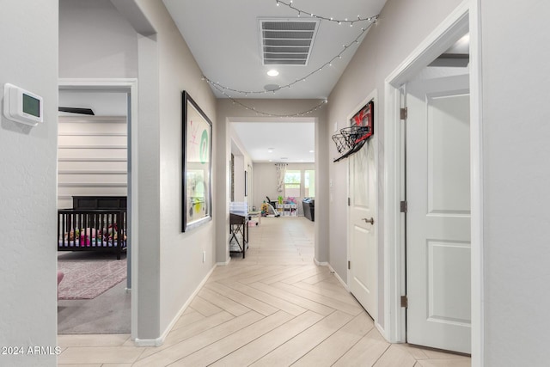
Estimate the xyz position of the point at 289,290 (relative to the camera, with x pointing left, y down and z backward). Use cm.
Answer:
(-16, 117, -288)

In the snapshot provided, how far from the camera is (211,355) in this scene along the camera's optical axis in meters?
1.73

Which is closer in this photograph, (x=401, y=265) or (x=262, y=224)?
(x=401, y=265)

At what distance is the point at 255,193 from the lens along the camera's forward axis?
12.6 metres

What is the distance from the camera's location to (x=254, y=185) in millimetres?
12609

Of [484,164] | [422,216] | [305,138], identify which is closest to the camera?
[484,164]

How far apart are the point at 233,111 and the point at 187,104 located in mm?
1492

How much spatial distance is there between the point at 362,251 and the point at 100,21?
9.43 ft

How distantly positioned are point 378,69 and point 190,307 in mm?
2650

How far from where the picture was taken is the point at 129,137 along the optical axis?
116 inches

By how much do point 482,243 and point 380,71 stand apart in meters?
1.50

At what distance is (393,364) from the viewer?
1.65 meters

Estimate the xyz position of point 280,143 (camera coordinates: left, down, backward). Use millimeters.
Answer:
(-168, -1187, -7863)

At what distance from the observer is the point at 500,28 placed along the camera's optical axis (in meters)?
0.98

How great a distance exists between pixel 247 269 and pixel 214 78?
2.54m

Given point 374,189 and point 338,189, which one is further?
point 338,189

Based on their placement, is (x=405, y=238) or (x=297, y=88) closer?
(x=405, y=238)

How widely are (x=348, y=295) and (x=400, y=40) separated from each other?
234 cm

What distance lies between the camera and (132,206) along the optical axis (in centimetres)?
183

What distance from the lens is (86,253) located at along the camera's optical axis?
4504 mm

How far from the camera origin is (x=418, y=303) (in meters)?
1.83

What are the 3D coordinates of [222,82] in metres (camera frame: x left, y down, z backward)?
(0.67, -1.28, -3.33)

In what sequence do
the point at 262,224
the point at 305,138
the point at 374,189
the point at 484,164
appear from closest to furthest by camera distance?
the point at 484,164
the point at 374,189
the point at 305,138
the point at 262,224
